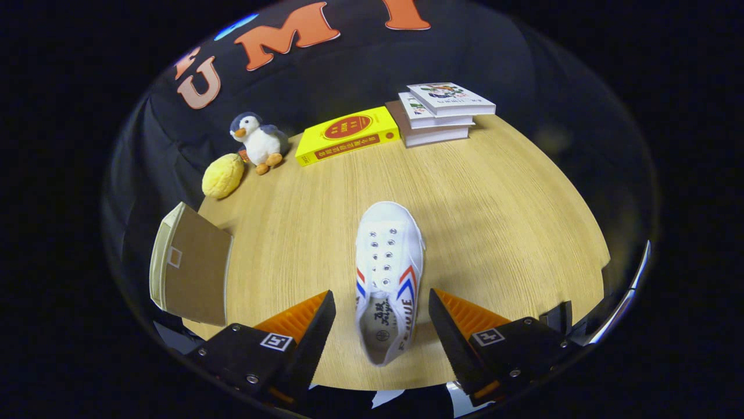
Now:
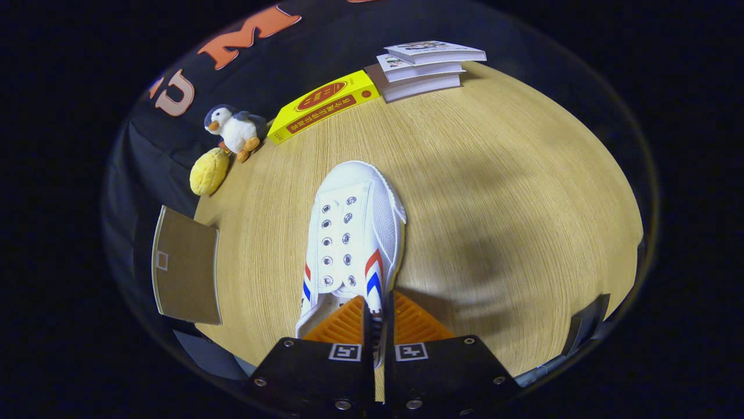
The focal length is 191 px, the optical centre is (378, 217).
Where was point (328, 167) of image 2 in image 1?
[359, 199]
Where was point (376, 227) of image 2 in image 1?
[410, 252]
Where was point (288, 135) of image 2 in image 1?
[314, 159]
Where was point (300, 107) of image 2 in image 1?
[327, 134]
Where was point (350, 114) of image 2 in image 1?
[374, 153]
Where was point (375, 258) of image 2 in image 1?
[409, 271]
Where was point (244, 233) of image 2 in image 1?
[268, 244]
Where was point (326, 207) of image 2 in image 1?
[373, 233]
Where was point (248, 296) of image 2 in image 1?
[270, 301]
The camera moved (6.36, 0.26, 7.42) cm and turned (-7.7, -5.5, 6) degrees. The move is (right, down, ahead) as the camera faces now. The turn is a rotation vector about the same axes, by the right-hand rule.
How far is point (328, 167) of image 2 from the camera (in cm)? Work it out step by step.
In image 1: (359, 199)
Lens distortion: too large to triangulate
Estimated depth ≈ 26.6 cm
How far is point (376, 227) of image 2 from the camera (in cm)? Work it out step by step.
In image 1: (410, 252)
Lens distortion: small
Corrected for the turn = (410, 252) rotated by (7.7, 5.5, -6) degrees = (431, 222)
Parallax in x = 431 − 376 = 55 px
Pixels from centre = 431 − 378 = 53 px
Depth = (focal length × move right − pixels from centre × move ahead) / parallax = (191 × 6.36 − 53 × 7.42) / 55 = (1214.76 − 393.26) / 55 = 821.5 / 55 = 14.9 cm
